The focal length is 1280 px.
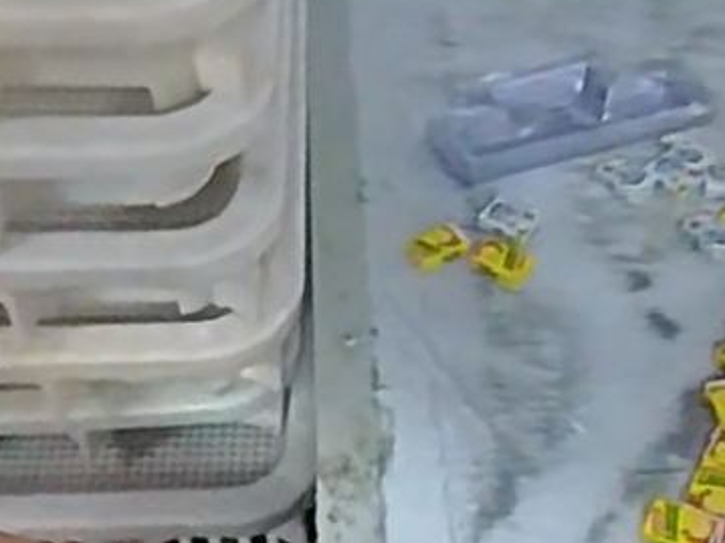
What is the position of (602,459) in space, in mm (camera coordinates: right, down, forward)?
(96, 75, 508)

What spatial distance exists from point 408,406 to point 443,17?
296mm

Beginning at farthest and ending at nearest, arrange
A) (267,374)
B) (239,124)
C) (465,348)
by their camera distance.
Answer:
(267,374), (465,348), (239,124)

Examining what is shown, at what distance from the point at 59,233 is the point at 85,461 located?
22.2 centimetres

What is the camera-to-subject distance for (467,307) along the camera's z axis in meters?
0.570

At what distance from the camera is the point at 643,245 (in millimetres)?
595

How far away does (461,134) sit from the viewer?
638mm

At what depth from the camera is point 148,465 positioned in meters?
0.692

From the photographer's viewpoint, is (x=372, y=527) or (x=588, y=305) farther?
(x=588, y=305)

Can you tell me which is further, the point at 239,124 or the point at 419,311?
the point at 419,311

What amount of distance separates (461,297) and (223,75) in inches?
6.32

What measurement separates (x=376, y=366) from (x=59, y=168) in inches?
6.39

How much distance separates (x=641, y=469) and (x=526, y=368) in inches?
2.70

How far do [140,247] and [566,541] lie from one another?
0.203 metres

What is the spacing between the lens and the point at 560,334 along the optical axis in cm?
55.8

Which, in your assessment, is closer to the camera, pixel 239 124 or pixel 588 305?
pixel 239 124

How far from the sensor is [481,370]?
0.547 metres

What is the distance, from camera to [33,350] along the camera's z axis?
0.551m

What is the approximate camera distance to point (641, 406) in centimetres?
52.5

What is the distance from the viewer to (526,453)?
51.3cm

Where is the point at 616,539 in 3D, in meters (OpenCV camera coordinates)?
(0.096, 0.101, 0.481)

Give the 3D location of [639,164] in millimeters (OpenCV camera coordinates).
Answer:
(134, -52, 623)

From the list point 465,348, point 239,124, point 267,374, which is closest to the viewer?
point 239,124
